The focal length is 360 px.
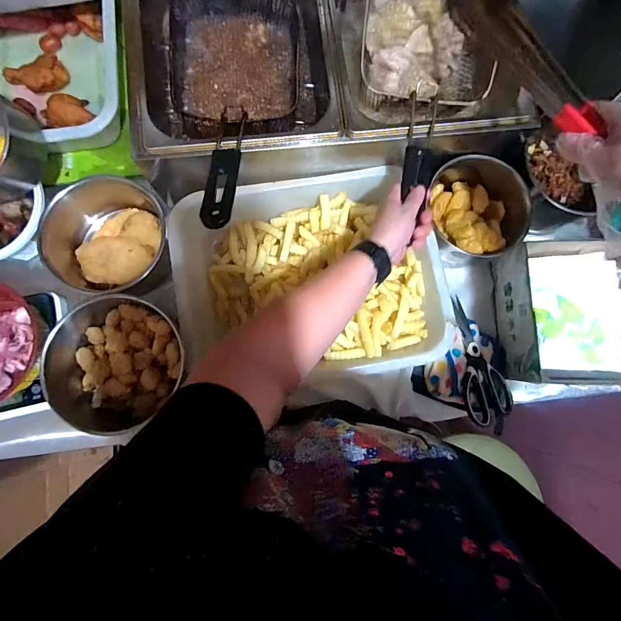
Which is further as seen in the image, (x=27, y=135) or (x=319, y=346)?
(x=27, y=135)

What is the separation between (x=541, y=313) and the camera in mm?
582

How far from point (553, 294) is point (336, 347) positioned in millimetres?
359

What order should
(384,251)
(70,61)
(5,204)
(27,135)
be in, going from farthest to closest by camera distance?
(70,61), (5,204), (27,135), (384,251)

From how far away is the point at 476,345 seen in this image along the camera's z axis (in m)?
0.57

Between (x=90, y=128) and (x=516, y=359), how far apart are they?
0.73 m

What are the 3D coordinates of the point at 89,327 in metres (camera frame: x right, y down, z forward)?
(-0.319, 0.024, 0.525)

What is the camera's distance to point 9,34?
619mm

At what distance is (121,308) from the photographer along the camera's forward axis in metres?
0.51

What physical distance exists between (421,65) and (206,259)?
1.444ft

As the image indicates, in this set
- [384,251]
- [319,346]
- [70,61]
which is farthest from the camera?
[70,61]

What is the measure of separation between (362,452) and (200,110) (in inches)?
21.19

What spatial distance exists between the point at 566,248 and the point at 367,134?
365mm

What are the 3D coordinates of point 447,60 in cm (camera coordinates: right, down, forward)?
(21.1, -38.7, 56.1)

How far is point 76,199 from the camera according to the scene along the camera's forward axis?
0.57 m

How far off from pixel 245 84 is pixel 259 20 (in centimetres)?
11.2

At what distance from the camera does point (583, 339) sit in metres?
0.57

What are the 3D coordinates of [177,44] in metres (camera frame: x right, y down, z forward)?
(-0.205, -0.410, 0.558)

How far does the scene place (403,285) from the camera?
0.56 meters

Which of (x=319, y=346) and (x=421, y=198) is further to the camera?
(x=421, y=198)

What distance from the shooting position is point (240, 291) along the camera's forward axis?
60.5cm

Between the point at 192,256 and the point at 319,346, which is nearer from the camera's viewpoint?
the point at 319,346

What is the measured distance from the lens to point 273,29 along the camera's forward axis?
57.6 centimetres
